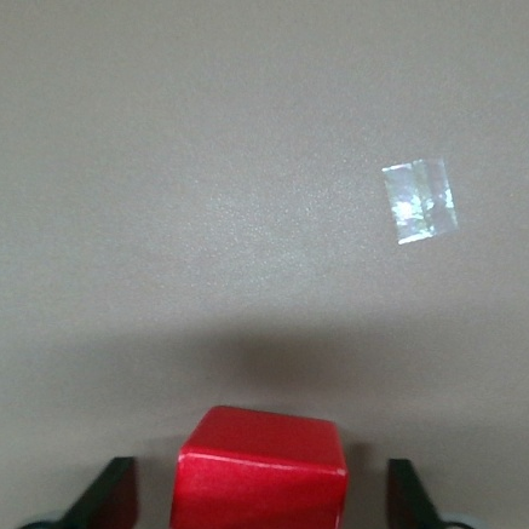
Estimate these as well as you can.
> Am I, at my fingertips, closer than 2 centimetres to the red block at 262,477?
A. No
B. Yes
A.
